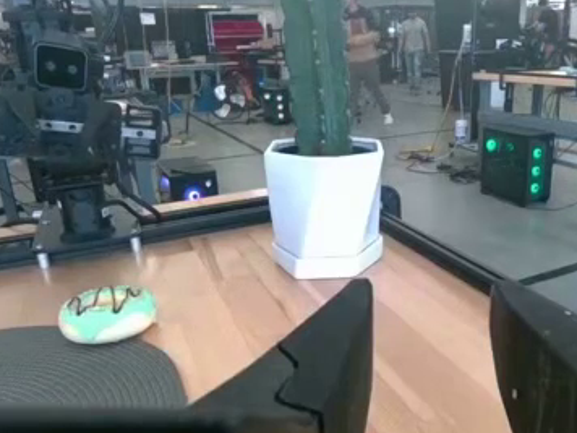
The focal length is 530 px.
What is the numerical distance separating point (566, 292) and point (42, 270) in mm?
2200

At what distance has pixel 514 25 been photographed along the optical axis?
11.193 ft

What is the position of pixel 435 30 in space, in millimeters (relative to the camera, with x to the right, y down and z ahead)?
(1192, -1520, 4184)

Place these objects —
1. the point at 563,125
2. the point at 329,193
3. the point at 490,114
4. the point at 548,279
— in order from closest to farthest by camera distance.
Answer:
the point at 329,193 < the point at 548,279 < the point at 563,125 < the point at 490,114

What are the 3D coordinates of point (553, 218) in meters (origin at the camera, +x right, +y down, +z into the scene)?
(1.639, 0.008, 3.060)

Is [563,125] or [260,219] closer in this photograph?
[260,219]

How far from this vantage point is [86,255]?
2.364 ft

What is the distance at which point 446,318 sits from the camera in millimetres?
483

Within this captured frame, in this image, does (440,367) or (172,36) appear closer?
(440,367)

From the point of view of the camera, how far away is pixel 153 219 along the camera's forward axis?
0.773 meters

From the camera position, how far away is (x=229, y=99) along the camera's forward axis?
187.90 inches

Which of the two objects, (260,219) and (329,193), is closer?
(329,193)

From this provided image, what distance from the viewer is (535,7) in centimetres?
365.2

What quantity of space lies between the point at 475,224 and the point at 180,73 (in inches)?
109.06

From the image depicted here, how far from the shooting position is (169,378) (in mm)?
438

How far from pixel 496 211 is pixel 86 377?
3211mm

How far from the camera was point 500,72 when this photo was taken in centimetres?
313.5

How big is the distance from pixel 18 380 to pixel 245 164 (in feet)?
10.819

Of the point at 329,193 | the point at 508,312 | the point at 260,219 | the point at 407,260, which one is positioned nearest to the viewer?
the point at 508,312

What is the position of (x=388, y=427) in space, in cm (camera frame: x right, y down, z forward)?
(6.8, 14.4, 35.2)

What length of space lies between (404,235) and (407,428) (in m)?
0.348

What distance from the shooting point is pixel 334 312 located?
90 mm

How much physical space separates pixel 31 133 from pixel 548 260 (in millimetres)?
2527
